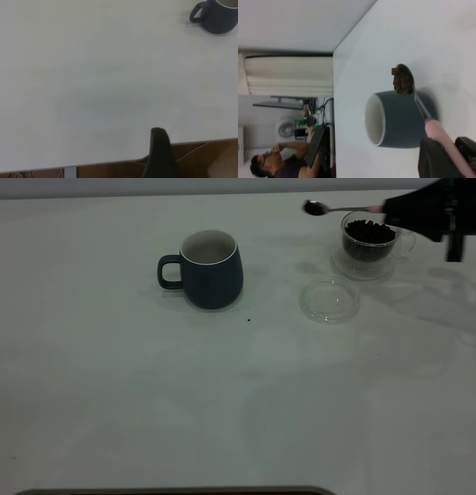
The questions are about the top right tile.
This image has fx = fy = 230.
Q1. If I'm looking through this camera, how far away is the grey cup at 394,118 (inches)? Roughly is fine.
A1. approx. 12 in

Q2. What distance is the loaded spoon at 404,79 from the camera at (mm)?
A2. approx. 194 mm

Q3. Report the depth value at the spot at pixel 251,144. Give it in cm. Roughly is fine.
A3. approx. 253 cm

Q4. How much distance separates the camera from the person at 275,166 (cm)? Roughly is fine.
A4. approx. 201 cm

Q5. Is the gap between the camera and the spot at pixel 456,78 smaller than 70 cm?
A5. yep

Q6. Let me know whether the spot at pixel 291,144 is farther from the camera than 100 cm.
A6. yep

